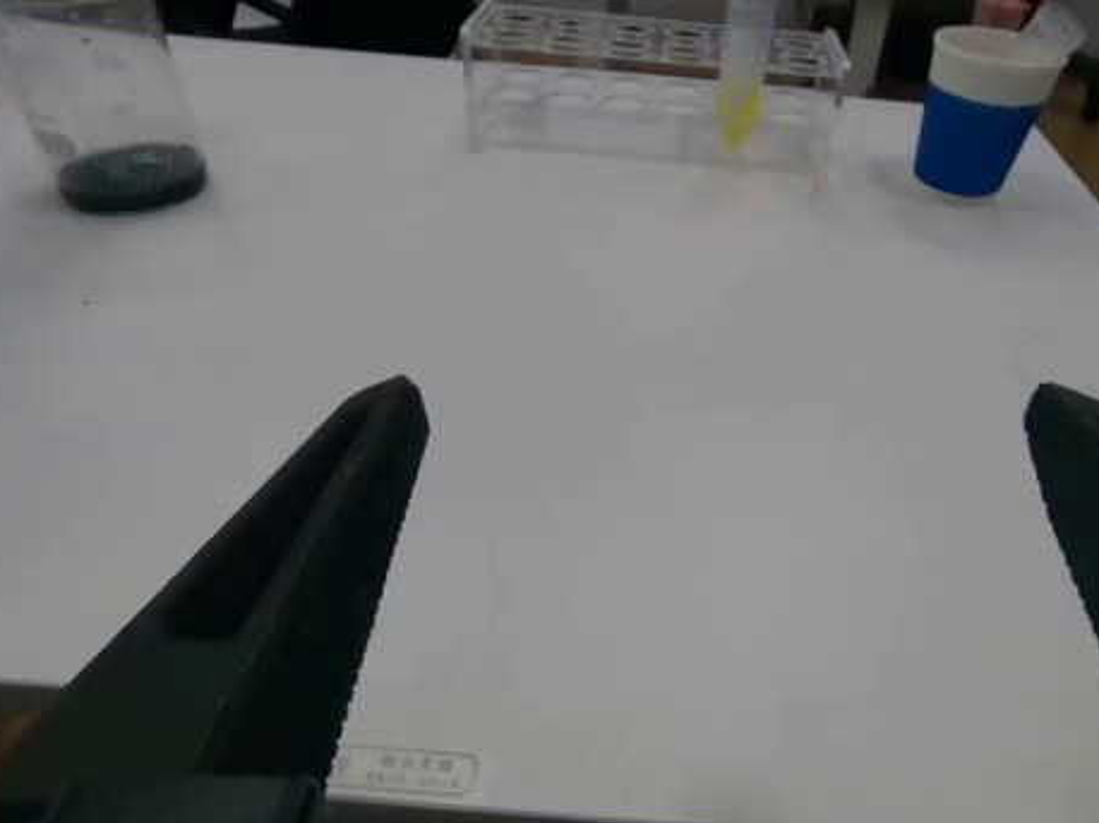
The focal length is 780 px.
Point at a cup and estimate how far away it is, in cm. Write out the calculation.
Position in the image: (997, 70)
Endpoints: (924, 104), (1033, 120)
Apparent size = √((1033 − 924)² + (120 − 104)²) = 110 px
True size ≈ 6.5 cm
Distance = focal length × true size ÷ apparent size = 780 × 6.5 ÷ 110 = 46.1 cm
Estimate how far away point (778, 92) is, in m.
0.555
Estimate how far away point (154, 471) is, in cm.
28.8
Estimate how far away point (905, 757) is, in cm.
22.8
